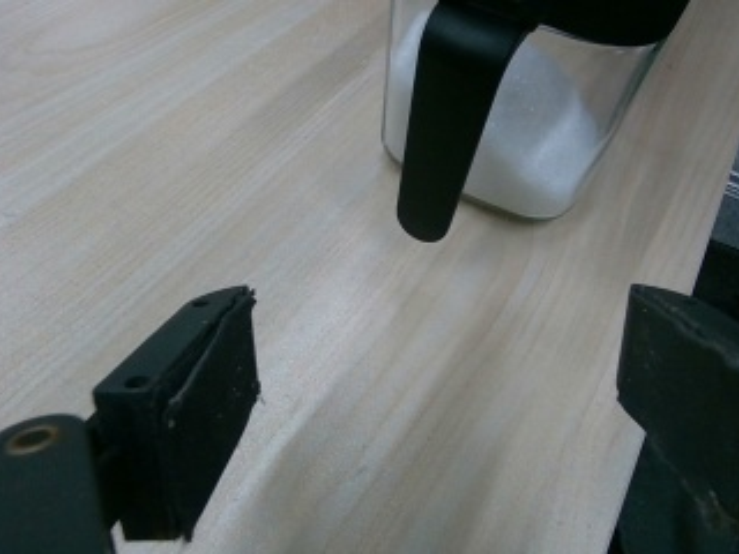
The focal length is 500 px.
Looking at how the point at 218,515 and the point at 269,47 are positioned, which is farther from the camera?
the point at 269,47

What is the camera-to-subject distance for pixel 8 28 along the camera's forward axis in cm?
21.2

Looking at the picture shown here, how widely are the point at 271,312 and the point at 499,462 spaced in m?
0.07

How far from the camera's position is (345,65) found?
211 mm

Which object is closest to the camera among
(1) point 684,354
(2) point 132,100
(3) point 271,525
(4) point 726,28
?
(1) point 684,354

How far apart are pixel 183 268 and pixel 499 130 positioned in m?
0.10

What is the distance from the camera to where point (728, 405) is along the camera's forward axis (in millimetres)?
66

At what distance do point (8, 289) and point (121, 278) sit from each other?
0.03 meters

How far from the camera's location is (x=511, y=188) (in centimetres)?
15.5

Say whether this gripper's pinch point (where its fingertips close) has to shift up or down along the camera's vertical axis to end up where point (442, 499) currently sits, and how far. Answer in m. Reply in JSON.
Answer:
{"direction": "down", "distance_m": 0.047}

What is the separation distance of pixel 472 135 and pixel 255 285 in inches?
3.04

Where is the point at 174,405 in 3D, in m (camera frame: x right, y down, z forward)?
(-0.025, 0.017, 0.066)

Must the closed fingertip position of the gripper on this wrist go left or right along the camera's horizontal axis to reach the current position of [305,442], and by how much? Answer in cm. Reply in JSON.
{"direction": "left", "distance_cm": 3.3}

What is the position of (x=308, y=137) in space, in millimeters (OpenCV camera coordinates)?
(-22, -52, 186)

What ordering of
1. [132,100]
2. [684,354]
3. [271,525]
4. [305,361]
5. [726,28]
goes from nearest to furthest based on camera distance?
[684,354]
[271,525]
[305,361]
[132,100]
[726,28]

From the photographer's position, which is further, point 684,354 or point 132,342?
point 132,342

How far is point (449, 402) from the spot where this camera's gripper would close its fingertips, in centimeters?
3.5

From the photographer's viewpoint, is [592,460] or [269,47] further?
[269,47]

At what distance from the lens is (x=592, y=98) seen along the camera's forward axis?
0.416 feet

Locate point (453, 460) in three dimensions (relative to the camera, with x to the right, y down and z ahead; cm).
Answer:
(2.1, 4.6, 12.5)

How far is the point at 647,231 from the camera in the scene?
169mm

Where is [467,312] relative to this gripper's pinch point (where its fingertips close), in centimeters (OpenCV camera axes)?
(1.3, 0.4, 3.7)

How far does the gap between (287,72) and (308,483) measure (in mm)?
159

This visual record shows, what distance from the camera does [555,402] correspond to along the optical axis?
0.13 meters

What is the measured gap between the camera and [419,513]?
118mm

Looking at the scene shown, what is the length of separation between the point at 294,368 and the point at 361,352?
19 millimetres

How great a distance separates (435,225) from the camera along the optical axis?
0.13 meters
